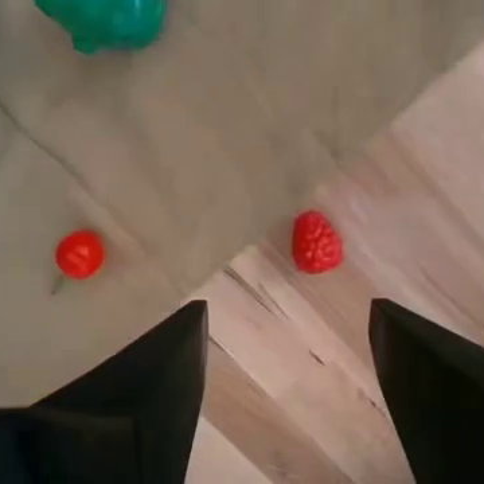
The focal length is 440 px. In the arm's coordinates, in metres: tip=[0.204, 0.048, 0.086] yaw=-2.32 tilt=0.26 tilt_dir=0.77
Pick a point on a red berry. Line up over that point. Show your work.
Red berry: pixel (317, 244)
Where the gripper would land: (332, 210)
Gap right in the picture ≈ -0.005 m
Gap up in the picture ≈ -0.011 m
Picture right, in the arm's axes = (cos(yaw), sin(yaw)) = (cos(-2.32), sin(-2.32)) = (-0.681, -0.732)
Picture up, in the arm's axes = (-sin(yaw), cos(yaw)) = (0.732, -0.681)
Move = gap right × picture right + gap up × picture up = -0.005 × (-0.681, -0.732) + (-0.011) × (0.732, -0.681) = (-0.005, 0.011) m
Target = tip + move = (0.204, 0.048) + (-0.005, 0.011) = (0.199, 0.059) m
Length of the move = √((-0.005)² + 0.011²) = 0.012 m
Lined up already (within 0.02 m)? 0.012 < 0.02, so yes
